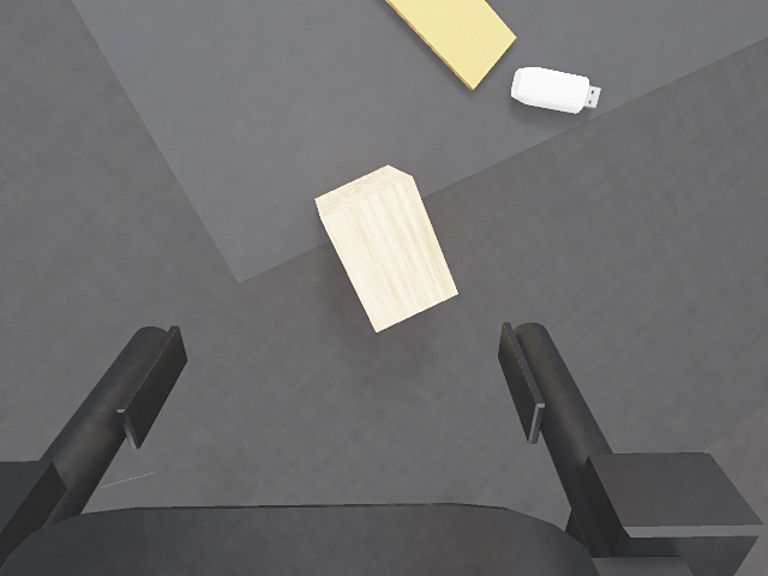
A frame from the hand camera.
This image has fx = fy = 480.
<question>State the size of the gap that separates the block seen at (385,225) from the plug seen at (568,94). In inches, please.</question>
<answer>2.1</answer>
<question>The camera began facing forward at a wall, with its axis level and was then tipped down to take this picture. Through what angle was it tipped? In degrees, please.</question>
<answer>68</answer>
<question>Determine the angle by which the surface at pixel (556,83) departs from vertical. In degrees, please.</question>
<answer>87</answer>
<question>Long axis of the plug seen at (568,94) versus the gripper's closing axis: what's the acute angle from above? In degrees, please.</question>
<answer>9</answer>
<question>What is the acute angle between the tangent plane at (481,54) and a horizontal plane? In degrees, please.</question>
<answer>0</answer>
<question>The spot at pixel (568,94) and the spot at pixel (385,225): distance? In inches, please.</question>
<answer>3.6</answer>
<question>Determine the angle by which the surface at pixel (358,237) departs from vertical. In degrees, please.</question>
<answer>90</answer>
